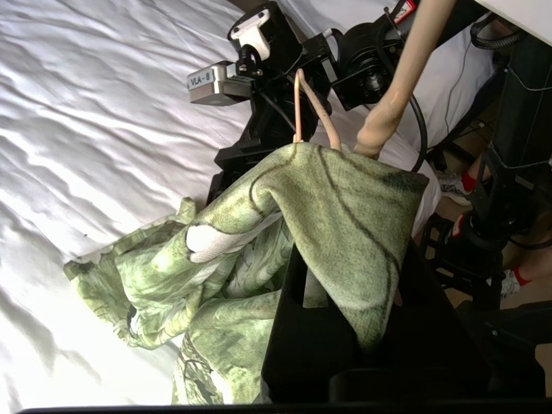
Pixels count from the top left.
Compute the depth of the spot at (137, 167) in camera coordinates. Roughly is fine. Tell me briefly. -> The camera sees the spot at (137, 167) at a depth of 0.52 m.
i need the depth for the spot at (194, 157)
Roughly is fine. Tell me briefly. -> The distance from the camera to the spot at (194, 157) is 0.56 m.
Where along the depth axis is the spot at (57, 395), counting from the camera? Roughly is fine. Tell me briefly. -> The estimated depth of the spot at (57, 395) from the camera is 0.36 m.
Roughly how far is the spot at (104, 167) from the spot at (137, 167) in the actual scene? Roughly is fine. Tell me briefly. -> The distance from the spot at (104, 167) to the spot at (137, 167) is 0.04 m.
How much farther than the spot at (75, 148) is the spot at (94, 38) from the camera? Roughly is fine. Tell me briefly. -> Measured from the camera, the spot at (94, 38) sits behind the spot at (75, 148) by 0.11 m.
